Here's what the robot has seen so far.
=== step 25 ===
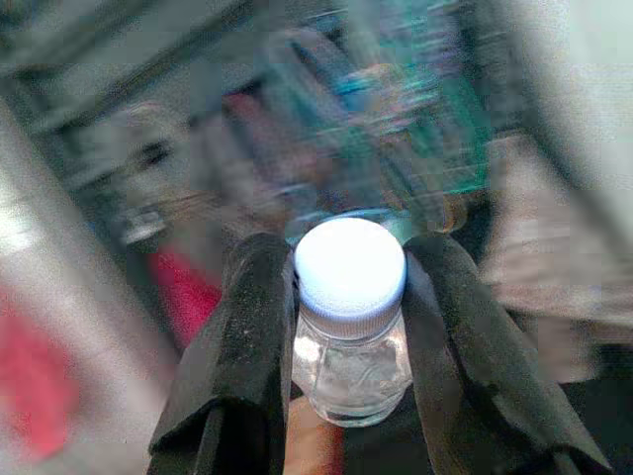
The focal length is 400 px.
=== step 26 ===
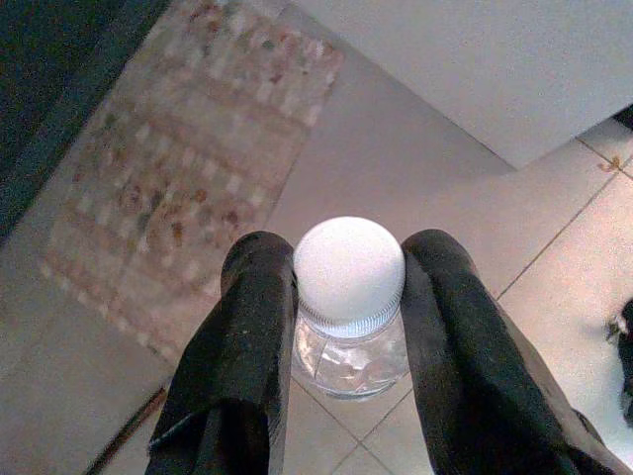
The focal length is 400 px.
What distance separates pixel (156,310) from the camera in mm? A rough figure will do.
746
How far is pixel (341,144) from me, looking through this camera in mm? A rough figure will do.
657
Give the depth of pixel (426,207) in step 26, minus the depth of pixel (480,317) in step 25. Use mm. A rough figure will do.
563
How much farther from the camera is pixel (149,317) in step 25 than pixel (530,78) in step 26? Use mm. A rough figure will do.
407
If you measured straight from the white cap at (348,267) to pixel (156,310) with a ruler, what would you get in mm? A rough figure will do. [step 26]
739
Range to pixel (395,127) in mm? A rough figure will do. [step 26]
637
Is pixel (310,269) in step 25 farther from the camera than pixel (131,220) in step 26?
no
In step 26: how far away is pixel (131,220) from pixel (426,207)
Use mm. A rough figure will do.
534
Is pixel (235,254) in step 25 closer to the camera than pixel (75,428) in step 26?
yes
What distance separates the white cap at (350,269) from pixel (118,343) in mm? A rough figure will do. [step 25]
782
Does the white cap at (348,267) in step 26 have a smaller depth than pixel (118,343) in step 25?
yes
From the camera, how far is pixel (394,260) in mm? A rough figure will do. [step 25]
92
